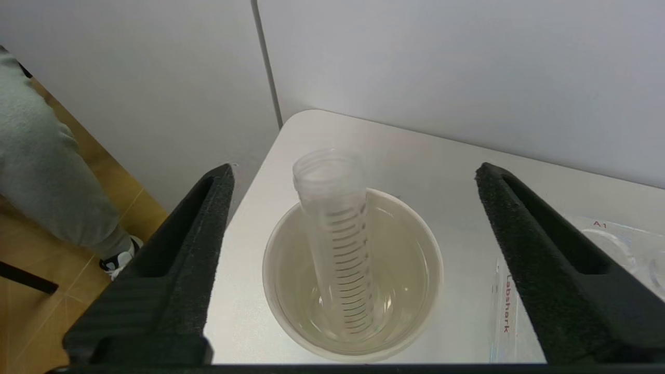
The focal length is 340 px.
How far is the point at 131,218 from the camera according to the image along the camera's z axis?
3.778 feet

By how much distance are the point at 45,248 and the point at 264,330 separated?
4.208ft

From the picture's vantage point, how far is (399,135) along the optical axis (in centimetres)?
32.3

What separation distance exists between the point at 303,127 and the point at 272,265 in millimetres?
192

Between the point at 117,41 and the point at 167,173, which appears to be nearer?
the point at 117,41

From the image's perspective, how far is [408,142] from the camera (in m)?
0.318

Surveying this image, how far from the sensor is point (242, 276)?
0.249 meters

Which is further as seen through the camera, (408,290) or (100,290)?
(100,290)

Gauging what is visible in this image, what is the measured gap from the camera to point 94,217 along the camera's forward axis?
0.813 metres

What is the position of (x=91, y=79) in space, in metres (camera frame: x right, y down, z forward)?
(-0.323, -0.142, 0.451)

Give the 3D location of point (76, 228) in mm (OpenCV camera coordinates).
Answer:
(-602, 106, 791)

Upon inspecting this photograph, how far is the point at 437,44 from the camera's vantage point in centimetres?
24.0

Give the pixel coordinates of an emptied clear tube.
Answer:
(336, 244)

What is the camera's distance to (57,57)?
0.435 m

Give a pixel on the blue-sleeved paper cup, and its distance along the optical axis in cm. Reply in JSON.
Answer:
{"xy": [407, 270], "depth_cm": 16.0}

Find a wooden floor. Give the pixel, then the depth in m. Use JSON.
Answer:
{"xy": [29, 293], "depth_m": 1.040}

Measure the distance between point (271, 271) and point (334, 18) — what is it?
0.190 m

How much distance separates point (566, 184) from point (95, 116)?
2.122 feet

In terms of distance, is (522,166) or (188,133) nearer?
(522,166)

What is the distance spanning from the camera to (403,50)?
253 millimetres
